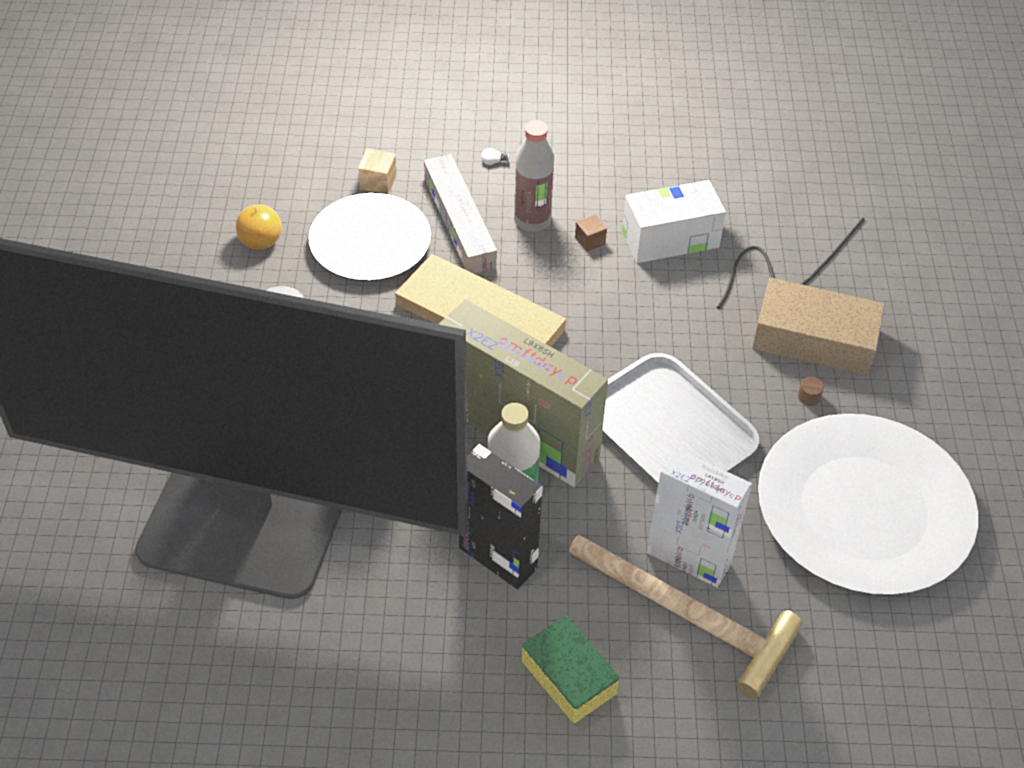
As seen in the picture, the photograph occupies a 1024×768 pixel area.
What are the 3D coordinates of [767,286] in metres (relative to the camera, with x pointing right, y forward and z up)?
(0.344, 1.933, 0.131)

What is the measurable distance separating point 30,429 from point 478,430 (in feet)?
1.779

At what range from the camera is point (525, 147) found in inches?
77.26

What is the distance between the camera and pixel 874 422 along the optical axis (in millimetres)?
1831

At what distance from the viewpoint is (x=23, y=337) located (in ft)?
5.042

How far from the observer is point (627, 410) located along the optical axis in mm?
1855

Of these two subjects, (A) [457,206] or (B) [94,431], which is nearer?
(B) [94,431]

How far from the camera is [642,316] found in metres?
1.963

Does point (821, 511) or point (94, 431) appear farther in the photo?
point (821, 511)

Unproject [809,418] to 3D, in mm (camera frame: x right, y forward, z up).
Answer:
(384, 1857, -45)

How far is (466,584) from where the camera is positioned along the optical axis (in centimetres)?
168.9

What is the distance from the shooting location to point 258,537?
67.44 inches

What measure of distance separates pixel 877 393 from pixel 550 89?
739 mm

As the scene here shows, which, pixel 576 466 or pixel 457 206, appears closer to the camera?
pixel 576 466

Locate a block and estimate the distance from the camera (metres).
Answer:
[377,171], 2.074 metres

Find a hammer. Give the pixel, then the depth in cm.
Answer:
(700,615), 164.2 cm

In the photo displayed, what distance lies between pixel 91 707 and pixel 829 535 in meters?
0.878

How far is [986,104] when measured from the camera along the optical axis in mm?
2262

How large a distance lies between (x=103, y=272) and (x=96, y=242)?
647 mm
